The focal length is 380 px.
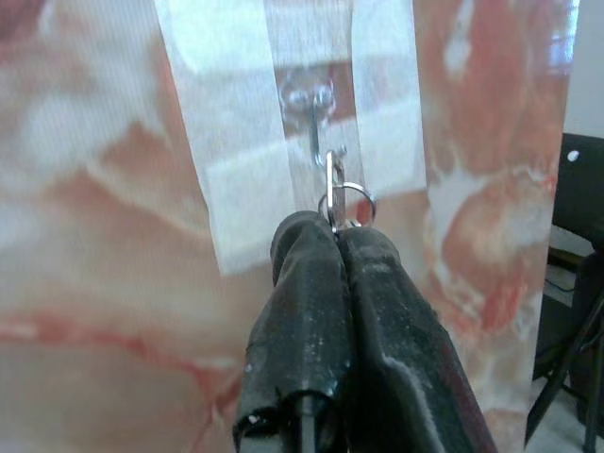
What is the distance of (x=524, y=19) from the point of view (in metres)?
0.184

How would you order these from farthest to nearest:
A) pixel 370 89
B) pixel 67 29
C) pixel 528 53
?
pixel 528 53, pixel 370 89, pixel 67 29

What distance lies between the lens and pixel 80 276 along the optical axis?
11.5cm

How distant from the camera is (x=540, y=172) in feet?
0.740

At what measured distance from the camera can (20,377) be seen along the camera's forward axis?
115mm

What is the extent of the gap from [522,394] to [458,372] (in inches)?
11.46

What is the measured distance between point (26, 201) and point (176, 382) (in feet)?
0.265

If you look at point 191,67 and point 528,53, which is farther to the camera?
point 528,53

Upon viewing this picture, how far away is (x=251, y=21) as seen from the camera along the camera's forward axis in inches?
4.67

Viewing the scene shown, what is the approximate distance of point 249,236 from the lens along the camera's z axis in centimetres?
13.8

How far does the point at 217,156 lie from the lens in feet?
0.409

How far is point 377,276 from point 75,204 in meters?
0.089

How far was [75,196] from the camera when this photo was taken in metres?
0.109

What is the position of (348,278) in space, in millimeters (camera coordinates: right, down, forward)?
(9, 12, 72)

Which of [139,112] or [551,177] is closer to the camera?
[139,112]

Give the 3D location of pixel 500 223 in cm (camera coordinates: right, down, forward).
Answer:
(11.8, 0.3, 22.2)

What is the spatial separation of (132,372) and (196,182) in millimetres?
70
